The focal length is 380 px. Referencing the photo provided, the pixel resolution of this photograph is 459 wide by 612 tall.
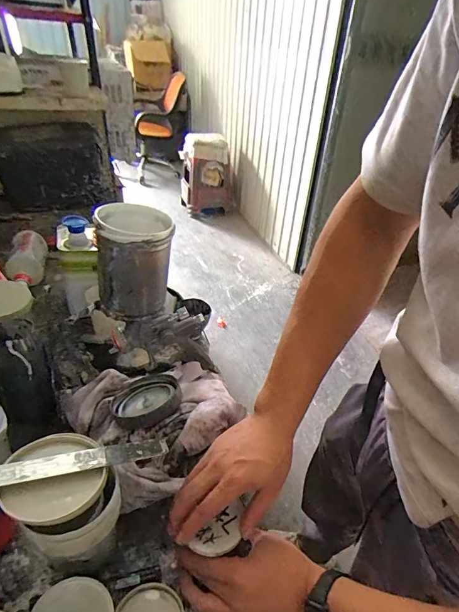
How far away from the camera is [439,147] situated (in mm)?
243

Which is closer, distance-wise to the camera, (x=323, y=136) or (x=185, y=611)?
(x=185, y=611)

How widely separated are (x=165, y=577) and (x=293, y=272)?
213.1 centimetres

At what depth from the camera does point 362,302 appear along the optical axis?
0.403 metres

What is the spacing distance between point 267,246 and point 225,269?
520 millimetres

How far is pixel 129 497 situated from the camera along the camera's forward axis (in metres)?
0.434

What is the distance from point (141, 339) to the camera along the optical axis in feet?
1.835

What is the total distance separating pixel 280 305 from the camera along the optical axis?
218.0cm

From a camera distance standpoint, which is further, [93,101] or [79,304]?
[93,101]

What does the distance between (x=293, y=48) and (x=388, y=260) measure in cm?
257.6

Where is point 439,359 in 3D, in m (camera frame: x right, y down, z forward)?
(0.164, 0.043, 0.284)

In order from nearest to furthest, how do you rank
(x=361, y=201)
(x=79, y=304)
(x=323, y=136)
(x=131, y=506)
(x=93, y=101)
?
1. (x=361, y=201)
2. (x=131, y=506)
3. (x=79, y=304)
4. (x=93, y=101)
5. (x=323, y=136)

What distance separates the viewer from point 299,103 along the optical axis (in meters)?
2.501

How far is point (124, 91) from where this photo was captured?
51.15 inches

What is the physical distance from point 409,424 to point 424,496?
0.226 ft

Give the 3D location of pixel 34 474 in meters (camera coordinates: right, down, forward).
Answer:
(-0.184, 0.161, 0.350)

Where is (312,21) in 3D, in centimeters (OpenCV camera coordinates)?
(46.2, -153.3, 225.0)

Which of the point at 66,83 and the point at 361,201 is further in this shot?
the point at 66,83

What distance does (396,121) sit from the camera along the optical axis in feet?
1.031

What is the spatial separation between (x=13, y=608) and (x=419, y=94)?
596 mm

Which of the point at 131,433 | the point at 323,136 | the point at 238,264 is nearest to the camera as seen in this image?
the point at 131,433

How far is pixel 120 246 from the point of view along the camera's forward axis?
445mm

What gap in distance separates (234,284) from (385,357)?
1.870 meters
